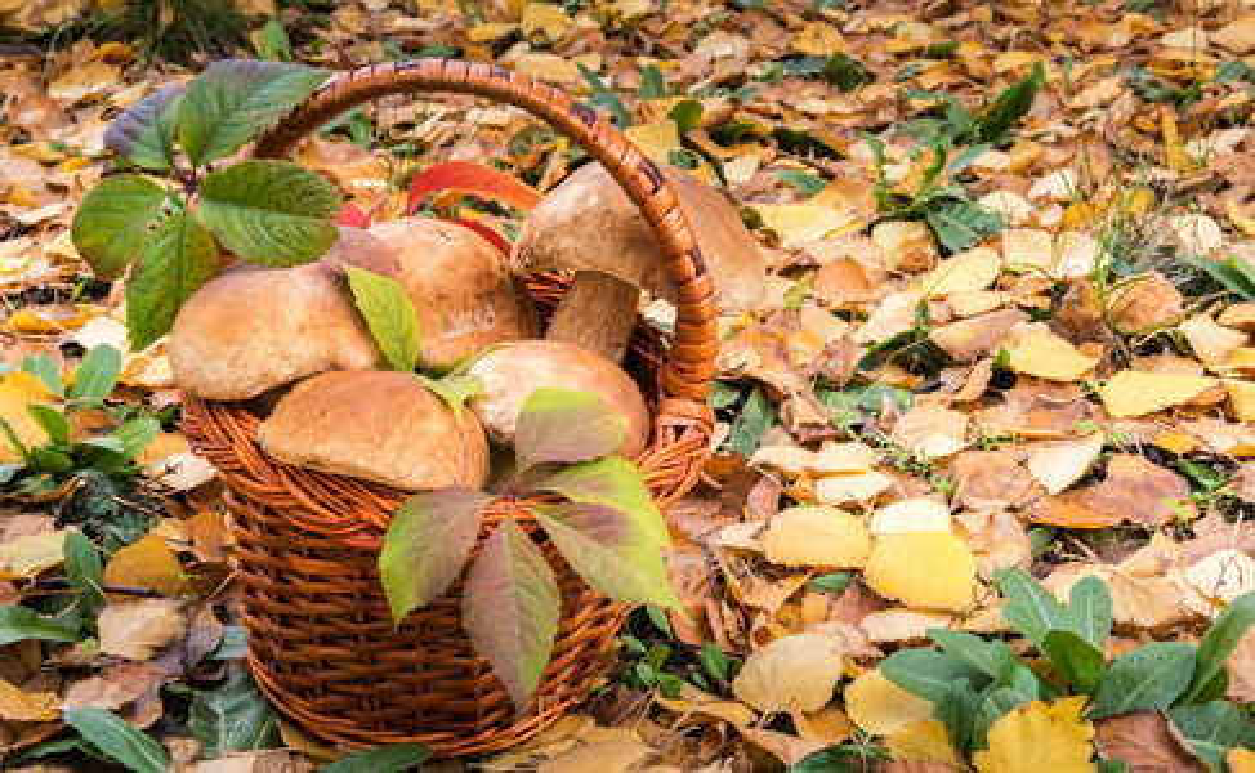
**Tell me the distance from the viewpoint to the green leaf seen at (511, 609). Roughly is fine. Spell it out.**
sixty-one centimetres

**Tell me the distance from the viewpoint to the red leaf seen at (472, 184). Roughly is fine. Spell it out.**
eighty centimetres

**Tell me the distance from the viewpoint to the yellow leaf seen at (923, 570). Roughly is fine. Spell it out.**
seventy-seven centimetres

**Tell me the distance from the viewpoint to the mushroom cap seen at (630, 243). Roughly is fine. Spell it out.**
seventy-one centimetres

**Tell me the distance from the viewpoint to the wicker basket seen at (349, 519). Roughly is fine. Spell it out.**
sixty-two centimetres

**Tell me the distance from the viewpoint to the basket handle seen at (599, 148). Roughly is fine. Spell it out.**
sixty-seven centimetres

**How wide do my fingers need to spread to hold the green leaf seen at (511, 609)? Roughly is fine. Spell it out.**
four centimetres

